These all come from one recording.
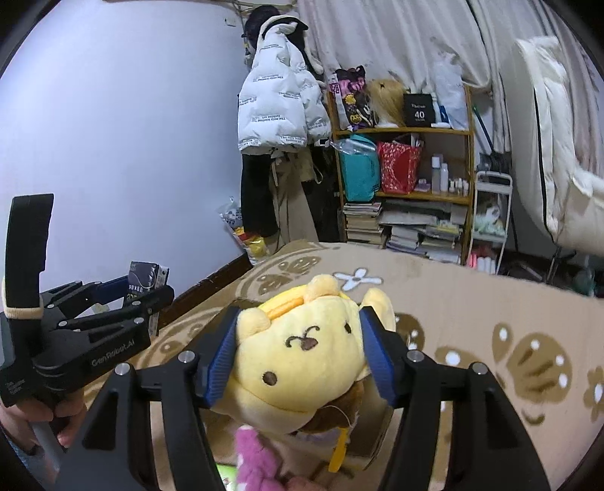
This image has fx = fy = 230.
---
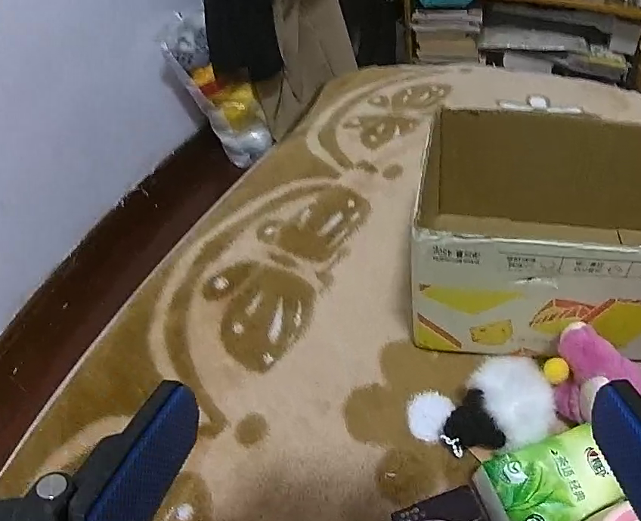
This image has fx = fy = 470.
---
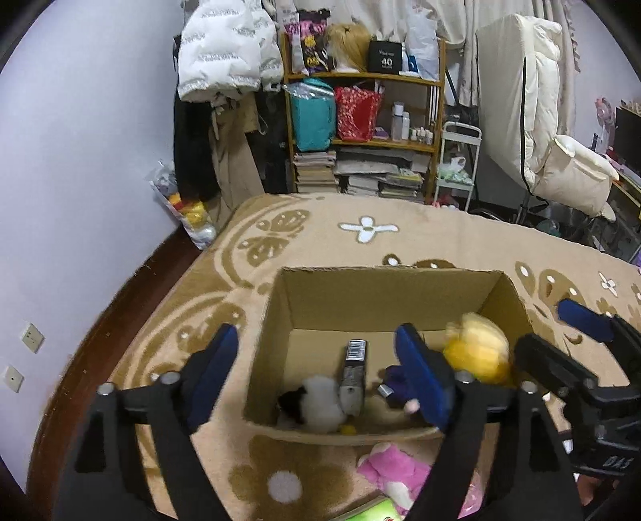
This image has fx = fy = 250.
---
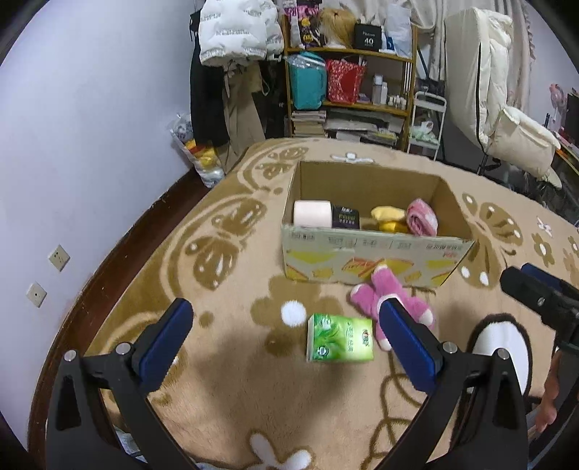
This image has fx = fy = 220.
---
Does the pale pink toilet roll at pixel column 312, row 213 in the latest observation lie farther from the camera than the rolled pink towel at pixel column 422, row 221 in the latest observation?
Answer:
yes
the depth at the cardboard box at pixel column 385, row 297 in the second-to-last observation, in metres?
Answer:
around 0.248 meters
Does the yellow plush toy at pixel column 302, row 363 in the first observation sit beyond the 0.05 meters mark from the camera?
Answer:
yes
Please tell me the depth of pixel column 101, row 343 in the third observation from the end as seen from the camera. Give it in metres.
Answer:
around 0.379 meters
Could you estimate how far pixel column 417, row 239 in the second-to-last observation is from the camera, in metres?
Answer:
around 0.439 meters
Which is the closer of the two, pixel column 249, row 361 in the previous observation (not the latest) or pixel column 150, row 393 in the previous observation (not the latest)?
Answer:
pixel column 150, row 393 in the previous observation (not the latest)
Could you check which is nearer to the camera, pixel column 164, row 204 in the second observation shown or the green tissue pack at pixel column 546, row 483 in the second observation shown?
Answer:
the green tissue pack at pixel column 546, row 483 in the second observation shown
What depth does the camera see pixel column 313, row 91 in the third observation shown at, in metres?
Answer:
around 0.864 meters
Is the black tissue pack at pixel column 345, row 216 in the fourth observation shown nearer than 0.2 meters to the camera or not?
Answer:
no
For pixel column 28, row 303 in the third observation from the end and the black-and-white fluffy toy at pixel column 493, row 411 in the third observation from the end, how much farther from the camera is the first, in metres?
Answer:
around 0.749 meters
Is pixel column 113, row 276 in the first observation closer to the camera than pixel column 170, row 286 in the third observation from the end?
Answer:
no
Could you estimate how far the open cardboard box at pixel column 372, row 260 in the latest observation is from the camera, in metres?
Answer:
around 0.255 meters
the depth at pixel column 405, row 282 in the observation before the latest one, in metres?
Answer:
around 0.233 meters
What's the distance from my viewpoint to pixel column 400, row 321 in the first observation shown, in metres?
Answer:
around 0.376 meters
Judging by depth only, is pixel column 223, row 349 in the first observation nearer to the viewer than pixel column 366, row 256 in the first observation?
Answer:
yes
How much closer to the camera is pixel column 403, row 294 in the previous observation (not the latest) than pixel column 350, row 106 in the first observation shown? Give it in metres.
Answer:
0.702 meters
